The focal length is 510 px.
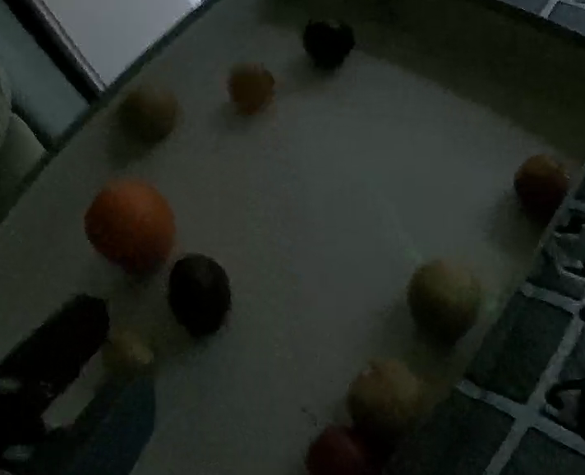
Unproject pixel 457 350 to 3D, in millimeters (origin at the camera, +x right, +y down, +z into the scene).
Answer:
(56, 39, 165)

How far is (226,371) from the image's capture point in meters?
0.18

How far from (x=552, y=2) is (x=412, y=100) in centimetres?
10.9

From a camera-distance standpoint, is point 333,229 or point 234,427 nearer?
point 234,427

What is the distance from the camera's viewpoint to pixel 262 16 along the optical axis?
0.894 feet

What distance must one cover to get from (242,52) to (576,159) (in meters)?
0.18

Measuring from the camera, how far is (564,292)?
0.16 meters

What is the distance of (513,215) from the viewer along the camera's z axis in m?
0.18

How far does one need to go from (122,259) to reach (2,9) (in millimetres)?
796

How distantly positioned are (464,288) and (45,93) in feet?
3.10

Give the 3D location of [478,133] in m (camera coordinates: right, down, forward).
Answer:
(0.078, -0.044, 0.201)

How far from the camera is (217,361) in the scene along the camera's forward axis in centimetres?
18.8

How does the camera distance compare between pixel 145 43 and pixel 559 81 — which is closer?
pixel 559 81

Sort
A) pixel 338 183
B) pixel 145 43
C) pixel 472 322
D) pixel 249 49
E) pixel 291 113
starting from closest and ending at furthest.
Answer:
pixel 472 322 → pixel 338 183 → pixel 291 113 → pixel 249 49 → pixel 145 43

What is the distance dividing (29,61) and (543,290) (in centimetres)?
93.9

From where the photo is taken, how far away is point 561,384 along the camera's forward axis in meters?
0.15

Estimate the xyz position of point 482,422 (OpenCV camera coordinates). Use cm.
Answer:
(6.2, 6.2, 15.1)

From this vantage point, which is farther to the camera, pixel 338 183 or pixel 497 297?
pixel 338 183

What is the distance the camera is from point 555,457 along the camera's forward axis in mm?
138

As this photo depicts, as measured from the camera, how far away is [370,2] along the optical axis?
0.24 m

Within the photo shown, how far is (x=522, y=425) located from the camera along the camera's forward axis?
0.480ft

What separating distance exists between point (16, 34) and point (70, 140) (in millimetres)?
734

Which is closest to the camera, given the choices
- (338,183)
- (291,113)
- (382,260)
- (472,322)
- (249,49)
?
(472,322)
